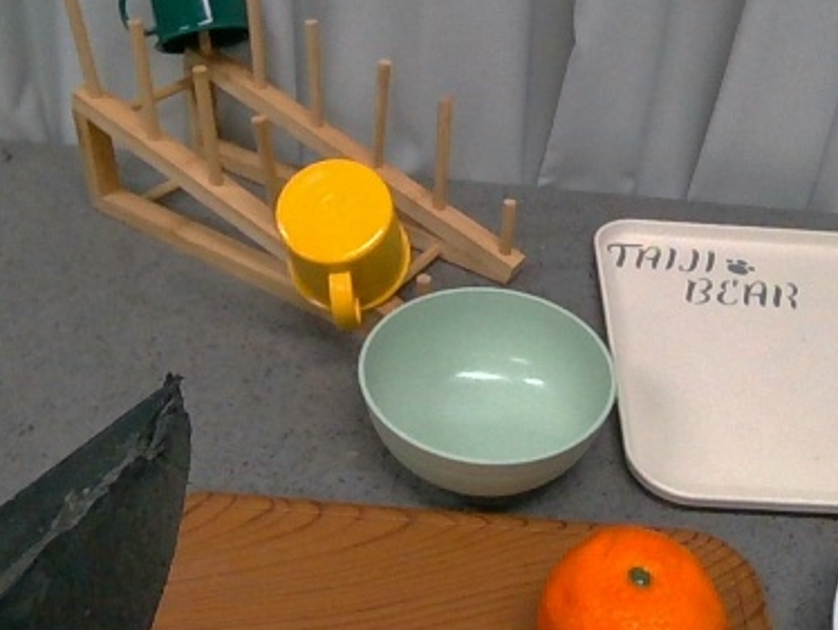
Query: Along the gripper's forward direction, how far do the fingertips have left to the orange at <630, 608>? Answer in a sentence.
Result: The forward offset of the orange at <630, 608> from the gripper's fingertips along the gripper's axis is 14.4 cm.
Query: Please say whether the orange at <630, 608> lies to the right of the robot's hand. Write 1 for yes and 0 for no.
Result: 1
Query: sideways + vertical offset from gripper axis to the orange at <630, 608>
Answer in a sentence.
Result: The alignment correction needed for the orange at <630, 608> in the tool frame is 5.0 cm right and 21.3 cm down.
